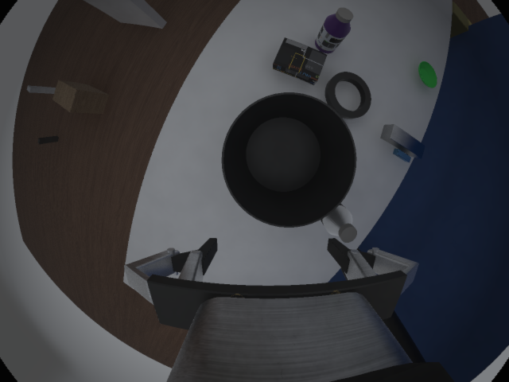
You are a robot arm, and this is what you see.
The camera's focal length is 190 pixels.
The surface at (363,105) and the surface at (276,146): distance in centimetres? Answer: About 22.4 cm.
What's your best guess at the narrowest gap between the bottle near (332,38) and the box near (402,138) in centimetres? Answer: About 21.4 cm.
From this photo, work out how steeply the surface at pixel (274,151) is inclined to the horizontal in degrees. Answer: About 0 degrees.
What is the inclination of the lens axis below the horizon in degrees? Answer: About 74 degrees.
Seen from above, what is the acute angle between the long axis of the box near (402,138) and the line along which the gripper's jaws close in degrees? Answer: About 17 degrees.
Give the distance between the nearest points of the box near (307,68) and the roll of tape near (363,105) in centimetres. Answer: About 2.7 cm.
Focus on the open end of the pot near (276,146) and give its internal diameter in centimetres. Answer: About 20.5 cm.
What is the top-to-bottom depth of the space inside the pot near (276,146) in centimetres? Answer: About 13.8 cm.
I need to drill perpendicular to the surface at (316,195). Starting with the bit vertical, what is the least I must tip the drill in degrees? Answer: About 82 degrees.
